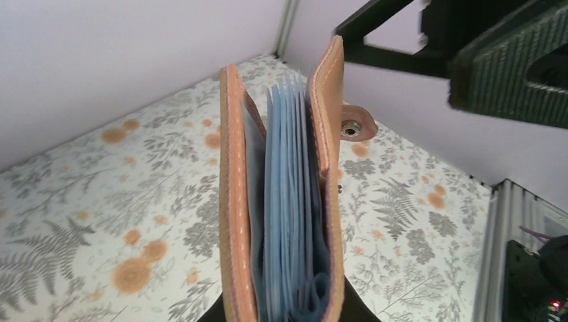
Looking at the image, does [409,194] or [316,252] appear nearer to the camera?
[316,252]

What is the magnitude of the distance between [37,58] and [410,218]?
26.05 inches

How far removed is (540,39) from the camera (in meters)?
0.067

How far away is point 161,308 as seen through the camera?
36.6cm

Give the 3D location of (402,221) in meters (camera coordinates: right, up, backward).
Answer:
(0.228, -0.120, -0.563)

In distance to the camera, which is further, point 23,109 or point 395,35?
point 395,35

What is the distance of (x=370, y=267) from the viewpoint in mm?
480

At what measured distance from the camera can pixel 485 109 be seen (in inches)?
2.95

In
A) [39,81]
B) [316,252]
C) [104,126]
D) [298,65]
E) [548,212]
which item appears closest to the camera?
[316,252]

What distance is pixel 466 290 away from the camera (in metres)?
0.496

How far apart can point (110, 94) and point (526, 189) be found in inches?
38.23

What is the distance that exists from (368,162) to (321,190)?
24.25 inches

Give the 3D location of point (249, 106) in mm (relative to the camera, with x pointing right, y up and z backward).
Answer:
(-9, 13, -70)

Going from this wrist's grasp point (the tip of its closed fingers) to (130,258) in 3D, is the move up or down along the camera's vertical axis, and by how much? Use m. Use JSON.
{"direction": "down", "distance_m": 0.100}

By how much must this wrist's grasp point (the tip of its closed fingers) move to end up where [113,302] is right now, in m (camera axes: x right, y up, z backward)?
(-0.215, -0.143, -0.261)

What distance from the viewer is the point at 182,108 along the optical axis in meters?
0.615

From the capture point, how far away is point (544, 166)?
2.230 ft

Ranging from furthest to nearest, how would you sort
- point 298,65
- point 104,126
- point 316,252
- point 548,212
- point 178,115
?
point 298,65
point 548,212
point 178,115
point 104,126
point 316,252

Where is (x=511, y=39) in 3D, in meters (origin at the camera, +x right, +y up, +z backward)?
(0.053, 0.028, -0.067)

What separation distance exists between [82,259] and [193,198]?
168 millimetres

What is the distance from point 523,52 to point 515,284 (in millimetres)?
624

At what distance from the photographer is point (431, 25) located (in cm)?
14.9

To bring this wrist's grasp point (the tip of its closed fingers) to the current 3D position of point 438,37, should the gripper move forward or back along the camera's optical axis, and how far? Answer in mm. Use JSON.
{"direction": "forward", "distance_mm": 52}

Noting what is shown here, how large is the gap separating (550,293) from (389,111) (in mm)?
513

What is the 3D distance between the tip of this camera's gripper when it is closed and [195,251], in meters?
0.368

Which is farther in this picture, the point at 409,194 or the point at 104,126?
the point at 409,194

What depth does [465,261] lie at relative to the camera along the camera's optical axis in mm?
537
